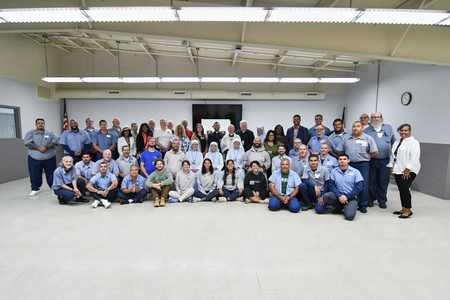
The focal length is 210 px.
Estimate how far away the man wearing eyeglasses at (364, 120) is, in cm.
473.0
